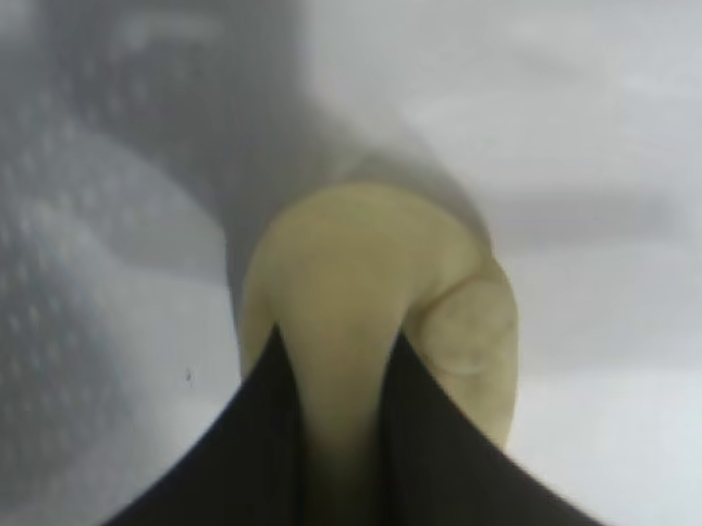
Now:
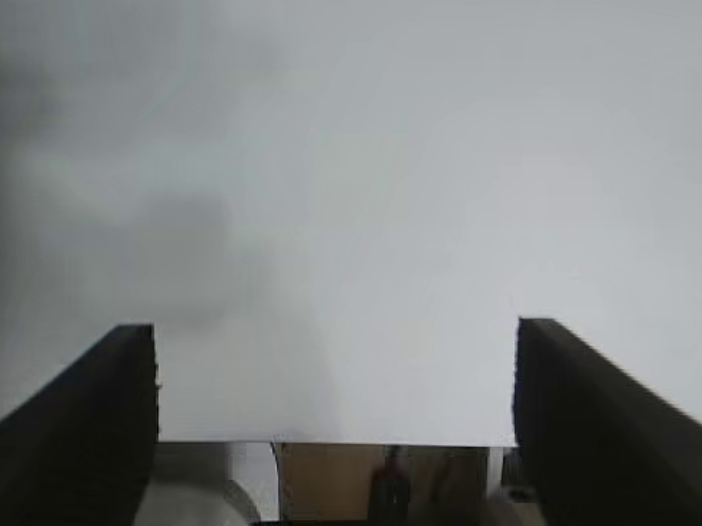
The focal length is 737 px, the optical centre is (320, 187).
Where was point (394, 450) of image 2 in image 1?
out of view
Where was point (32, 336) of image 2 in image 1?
out of view
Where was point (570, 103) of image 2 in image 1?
out of view
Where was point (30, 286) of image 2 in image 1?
out of view
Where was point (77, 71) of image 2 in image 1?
out of view
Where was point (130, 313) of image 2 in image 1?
out of view
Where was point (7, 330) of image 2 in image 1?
out of view
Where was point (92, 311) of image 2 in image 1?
out of view
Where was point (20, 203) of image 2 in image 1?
out of view
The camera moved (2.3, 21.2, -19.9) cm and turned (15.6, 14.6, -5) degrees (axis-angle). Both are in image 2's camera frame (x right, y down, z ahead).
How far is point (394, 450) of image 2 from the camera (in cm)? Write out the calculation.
Same point in image 1: out of view, so can't triangulate
Depth by eye ≈ 35.4 cm
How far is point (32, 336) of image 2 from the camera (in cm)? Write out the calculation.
Same point in image 1: out of view, so can't triangulate
Depth by eye ≈ 33.6 cm
